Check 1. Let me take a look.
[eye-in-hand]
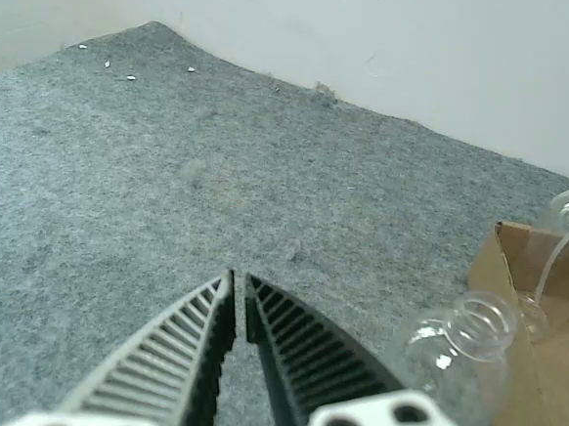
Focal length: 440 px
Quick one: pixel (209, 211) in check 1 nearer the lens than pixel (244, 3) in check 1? yes
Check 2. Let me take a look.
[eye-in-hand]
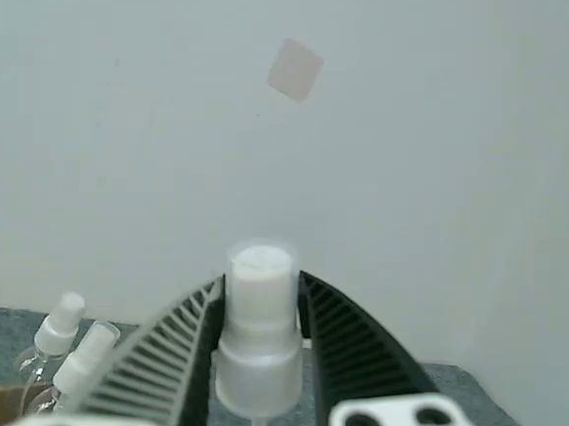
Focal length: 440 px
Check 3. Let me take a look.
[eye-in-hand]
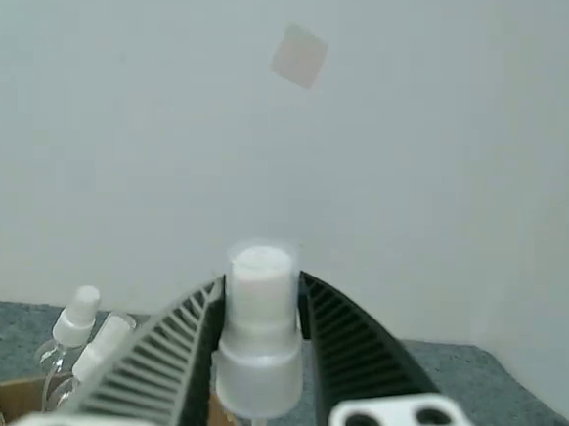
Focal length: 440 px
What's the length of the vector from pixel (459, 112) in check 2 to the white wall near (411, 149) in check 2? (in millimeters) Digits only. 92
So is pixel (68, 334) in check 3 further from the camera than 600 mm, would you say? no
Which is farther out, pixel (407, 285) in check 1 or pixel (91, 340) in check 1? pixel (407, 285) in check 1
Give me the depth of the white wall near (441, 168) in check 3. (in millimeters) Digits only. 667
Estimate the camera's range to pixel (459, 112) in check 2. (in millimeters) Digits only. 651
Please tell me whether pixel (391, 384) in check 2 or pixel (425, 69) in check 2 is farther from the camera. pixel (425, 69) in check 2
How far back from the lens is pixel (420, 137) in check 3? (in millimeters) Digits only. 631
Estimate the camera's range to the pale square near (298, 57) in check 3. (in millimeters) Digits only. 523
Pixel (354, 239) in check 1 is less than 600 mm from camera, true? yes
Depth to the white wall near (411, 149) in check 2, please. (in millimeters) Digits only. 644
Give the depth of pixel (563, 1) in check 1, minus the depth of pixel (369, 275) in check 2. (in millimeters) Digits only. -280
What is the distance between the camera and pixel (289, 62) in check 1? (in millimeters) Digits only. 593
